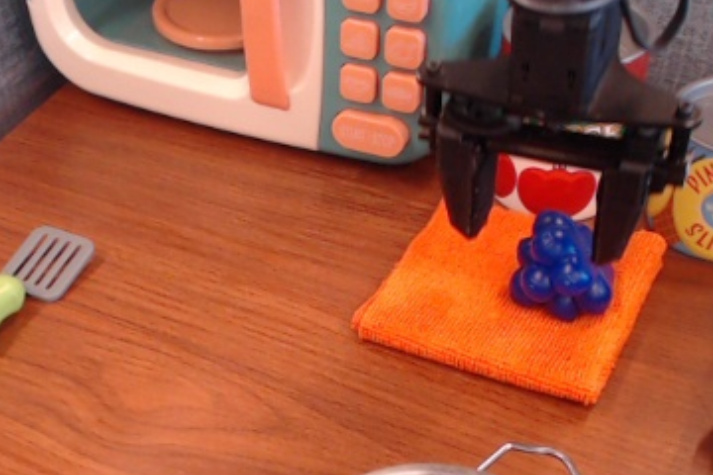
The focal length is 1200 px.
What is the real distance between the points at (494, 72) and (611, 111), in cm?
4.8
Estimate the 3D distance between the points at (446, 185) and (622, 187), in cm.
6.9
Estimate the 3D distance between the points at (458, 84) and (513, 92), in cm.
2.4
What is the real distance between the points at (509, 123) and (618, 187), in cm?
4.9
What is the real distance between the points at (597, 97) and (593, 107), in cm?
0.6
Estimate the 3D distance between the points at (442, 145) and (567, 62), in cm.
6.0
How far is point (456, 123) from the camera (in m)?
0.448
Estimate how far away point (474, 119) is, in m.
0.454
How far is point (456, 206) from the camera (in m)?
0.472
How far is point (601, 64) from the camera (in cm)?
42.3
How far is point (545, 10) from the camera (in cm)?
38.7
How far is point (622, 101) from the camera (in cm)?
42.3
